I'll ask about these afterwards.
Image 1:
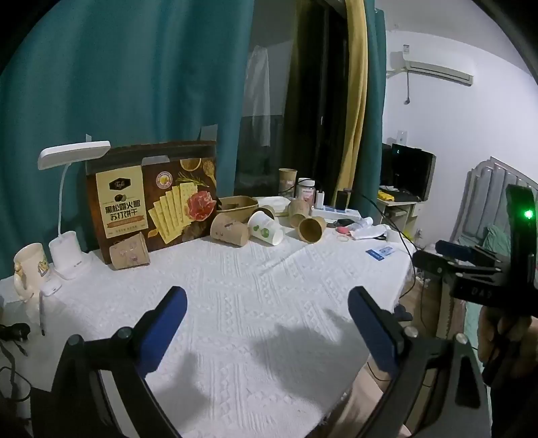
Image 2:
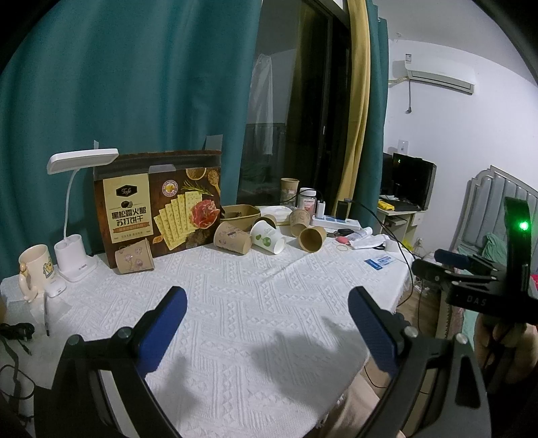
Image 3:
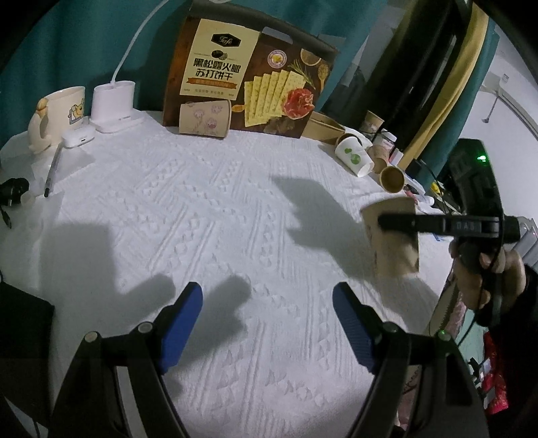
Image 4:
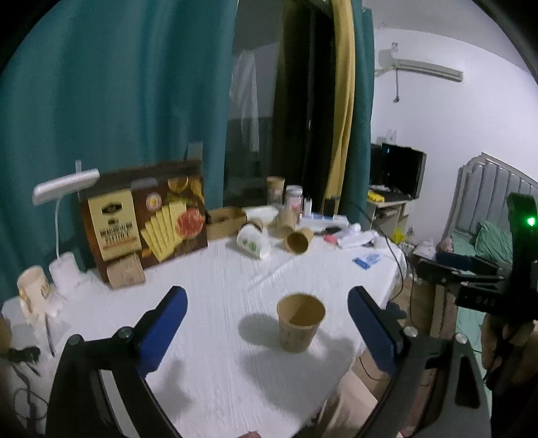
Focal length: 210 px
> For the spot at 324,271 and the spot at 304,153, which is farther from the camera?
the spot at 304,153
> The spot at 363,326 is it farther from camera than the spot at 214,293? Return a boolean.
false
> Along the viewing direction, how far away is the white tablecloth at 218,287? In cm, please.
45.3 cm
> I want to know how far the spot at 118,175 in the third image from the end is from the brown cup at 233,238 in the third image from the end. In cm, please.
32.6 cm
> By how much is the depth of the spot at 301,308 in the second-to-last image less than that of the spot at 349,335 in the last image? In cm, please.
15.3 cm
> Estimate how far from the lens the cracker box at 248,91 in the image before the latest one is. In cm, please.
33.8 cm
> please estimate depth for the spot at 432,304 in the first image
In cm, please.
129.6 cm
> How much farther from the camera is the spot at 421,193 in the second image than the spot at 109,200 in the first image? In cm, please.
115.4 cm
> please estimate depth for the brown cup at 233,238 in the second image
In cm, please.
52.7 cm
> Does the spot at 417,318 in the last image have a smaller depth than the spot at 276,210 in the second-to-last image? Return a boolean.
false
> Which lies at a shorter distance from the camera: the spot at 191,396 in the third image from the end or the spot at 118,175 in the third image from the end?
the spot at 191,396 in the third image from the end
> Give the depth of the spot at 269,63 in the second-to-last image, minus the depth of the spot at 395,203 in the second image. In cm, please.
-113.6 cm
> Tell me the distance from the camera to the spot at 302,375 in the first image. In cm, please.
22.3 cm
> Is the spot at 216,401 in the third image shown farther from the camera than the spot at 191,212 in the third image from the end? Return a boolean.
false
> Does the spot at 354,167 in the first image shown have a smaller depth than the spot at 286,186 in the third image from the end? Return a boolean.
false
